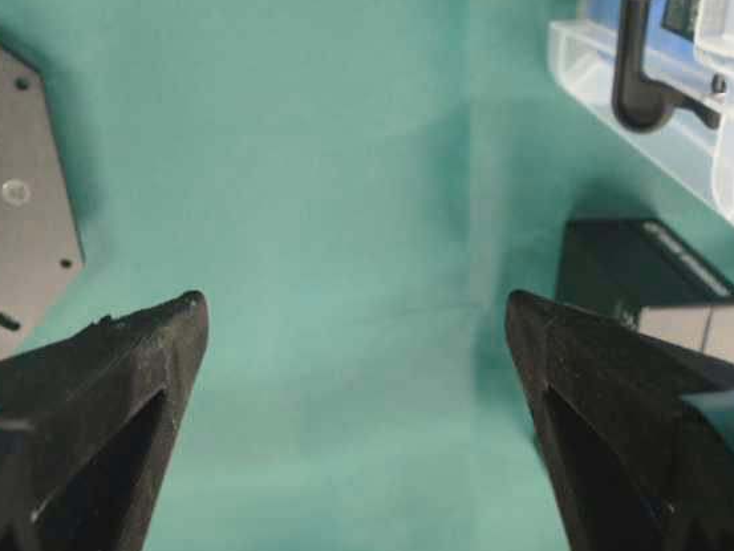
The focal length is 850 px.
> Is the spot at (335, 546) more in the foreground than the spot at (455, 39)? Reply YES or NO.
NO
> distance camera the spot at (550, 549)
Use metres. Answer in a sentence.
From the lens, the spot at (550, 549) is about 0.528 m away.
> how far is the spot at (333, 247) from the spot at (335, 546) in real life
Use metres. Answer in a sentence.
As the crow flies, the spot at (335, 546) to the spot at (333, 247) is 0.195 m.
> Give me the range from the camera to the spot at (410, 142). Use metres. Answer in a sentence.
The range from the camera to the spot at (410, 142) is 0.392 m.
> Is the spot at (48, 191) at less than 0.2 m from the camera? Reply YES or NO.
NO
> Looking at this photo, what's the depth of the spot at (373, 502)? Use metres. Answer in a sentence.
The spot at (373, 502) has a depth from the camera of 0.487 m.
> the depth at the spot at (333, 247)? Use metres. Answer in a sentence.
Relative to the camera, the spot at (333, 247) sits at a depth of 0.410 m.
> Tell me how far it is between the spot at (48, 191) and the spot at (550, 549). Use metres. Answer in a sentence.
A string stretched from the spot at (48, 191) to the spot at (550, 549) would measure 0.366 m.
